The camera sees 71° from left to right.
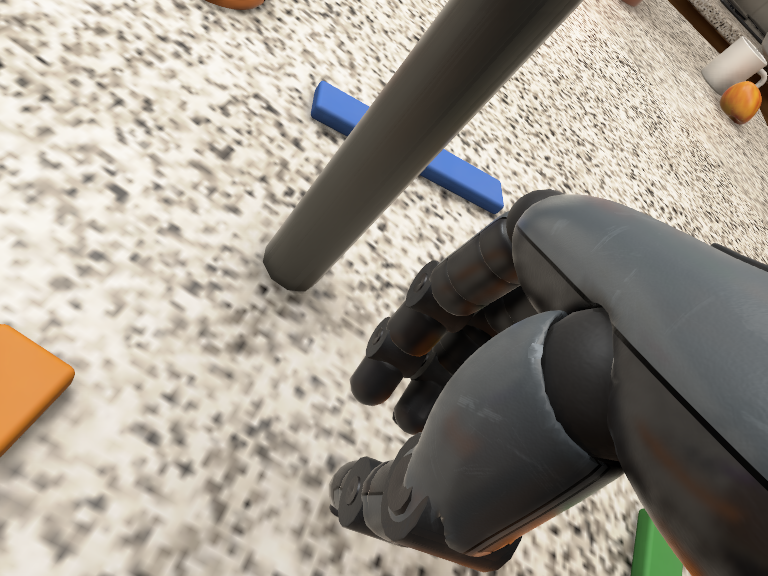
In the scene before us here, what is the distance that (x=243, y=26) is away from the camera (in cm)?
35.9

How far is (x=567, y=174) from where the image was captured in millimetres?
532

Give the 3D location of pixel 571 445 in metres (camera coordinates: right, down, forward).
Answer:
(0.029, 0.024, 0.083)

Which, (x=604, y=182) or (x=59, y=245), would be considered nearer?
(x=59, y=245)

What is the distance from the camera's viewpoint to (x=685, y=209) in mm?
679

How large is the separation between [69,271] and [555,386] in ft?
0.666

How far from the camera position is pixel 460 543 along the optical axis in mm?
103

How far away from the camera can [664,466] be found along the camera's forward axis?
0.064m

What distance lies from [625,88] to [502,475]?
849mm

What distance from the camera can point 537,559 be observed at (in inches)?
10.89

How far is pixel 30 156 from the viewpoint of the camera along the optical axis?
231mm

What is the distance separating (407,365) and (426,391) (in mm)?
14

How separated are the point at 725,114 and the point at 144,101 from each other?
3.973 ft

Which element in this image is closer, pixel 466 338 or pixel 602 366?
pixel 602 366

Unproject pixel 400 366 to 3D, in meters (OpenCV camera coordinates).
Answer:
(0.005, 0.026, 0.180)

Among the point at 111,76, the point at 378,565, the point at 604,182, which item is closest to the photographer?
the point at 378,565

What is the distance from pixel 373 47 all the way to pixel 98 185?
0.276 meters

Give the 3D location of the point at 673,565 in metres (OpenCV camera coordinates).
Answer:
(0.168, 0.161, 0.314)

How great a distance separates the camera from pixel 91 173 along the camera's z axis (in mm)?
243

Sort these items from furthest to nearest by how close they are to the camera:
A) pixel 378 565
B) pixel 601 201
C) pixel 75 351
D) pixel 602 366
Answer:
pixel 378 565 → pixel 75 351 → pixel 601 201 → pixel 602 366

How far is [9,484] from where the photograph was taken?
17.3 centimetres

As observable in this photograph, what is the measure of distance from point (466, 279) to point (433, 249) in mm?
205

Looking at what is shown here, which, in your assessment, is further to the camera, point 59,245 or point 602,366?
point 59,245
